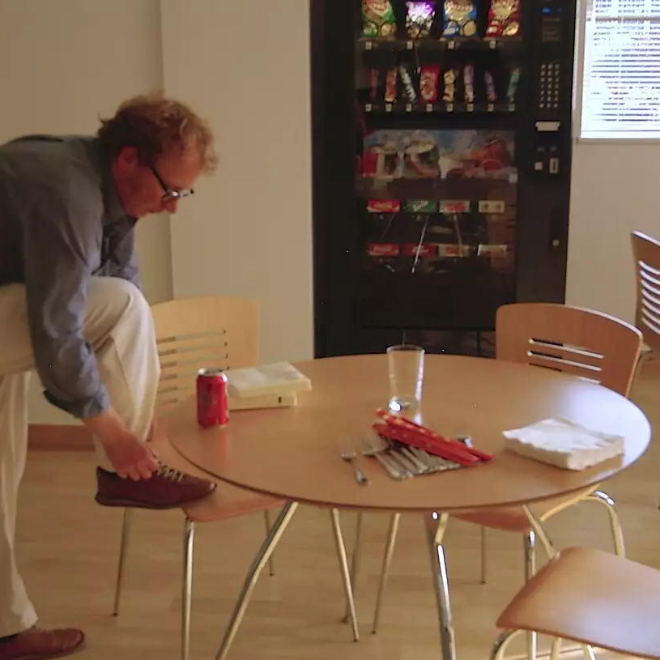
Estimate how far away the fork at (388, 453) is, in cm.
216.0
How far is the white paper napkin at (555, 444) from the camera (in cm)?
211.5
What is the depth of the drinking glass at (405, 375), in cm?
236.7
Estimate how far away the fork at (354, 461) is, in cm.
214.6
